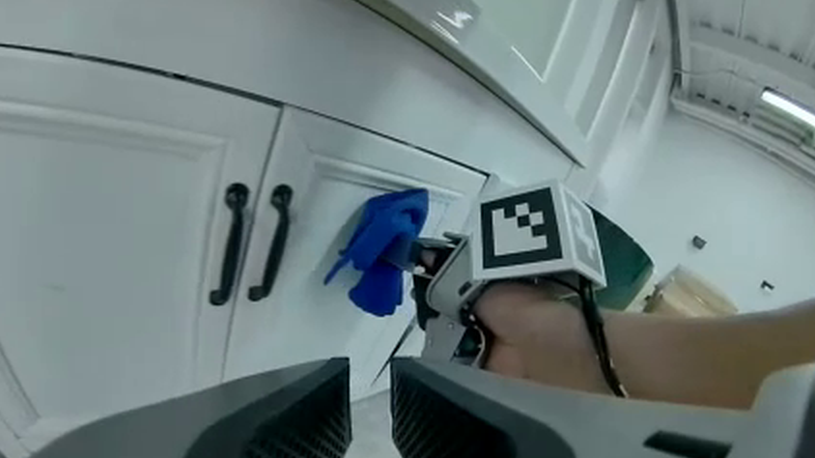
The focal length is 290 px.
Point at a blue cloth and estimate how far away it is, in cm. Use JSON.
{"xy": [391, 219], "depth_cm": 27.3}
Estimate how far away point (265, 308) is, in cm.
29.0
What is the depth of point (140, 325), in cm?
21.9
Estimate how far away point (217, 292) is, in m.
0.238
